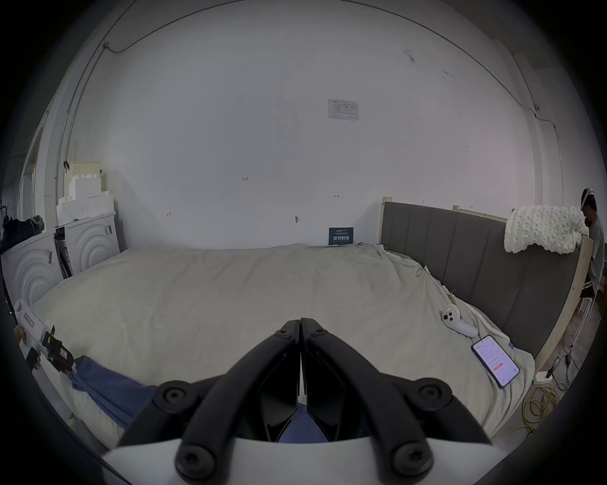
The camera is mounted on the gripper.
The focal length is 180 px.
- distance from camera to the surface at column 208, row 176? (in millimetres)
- 1071 mm
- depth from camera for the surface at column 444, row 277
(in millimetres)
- 545 mm
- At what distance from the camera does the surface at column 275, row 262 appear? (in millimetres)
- 891 mm
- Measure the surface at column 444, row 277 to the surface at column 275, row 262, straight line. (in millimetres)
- 764 mm
